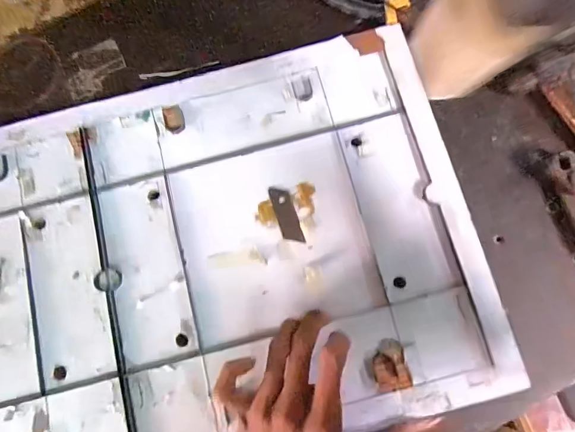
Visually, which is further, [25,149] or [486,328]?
[25,149]

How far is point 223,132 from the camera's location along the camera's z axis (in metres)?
0.366

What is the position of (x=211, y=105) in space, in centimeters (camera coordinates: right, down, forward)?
(-7.1, -10.3, 37.1)

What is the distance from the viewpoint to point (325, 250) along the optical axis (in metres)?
0.339

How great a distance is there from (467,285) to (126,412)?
29.4 cm

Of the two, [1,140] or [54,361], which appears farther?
[1,140]

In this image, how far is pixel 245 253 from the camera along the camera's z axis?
341 mm

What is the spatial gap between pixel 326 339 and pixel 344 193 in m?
0.127

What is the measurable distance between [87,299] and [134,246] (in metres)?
0.058

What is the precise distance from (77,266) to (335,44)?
30.9cm

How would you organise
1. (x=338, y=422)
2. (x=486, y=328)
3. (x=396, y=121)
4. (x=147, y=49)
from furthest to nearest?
1. (x=147, y=49)
2. (x=396, y=121)
3. (x=486, y=328)
4. (x=338, y=422)

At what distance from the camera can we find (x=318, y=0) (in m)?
0.396

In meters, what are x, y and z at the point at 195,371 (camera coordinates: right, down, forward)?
(-0.075, 0.127, 0.326)

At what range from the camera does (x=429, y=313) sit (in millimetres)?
327

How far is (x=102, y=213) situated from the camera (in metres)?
0.352

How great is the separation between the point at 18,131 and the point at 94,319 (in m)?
0.195

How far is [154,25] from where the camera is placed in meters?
0.403

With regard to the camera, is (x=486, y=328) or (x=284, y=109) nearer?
(x=486, y=328)

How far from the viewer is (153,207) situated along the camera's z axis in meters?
0.355

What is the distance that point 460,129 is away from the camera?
384mm

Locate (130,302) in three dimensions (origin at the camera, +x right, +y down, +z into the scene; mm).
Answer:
(-132, 73, 336)

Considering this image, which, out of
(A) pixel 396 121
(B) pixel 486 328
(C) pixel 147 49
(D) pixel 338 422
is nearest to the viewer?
(D) pixel 338 422

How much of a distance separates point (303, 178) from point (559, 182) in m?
0.223
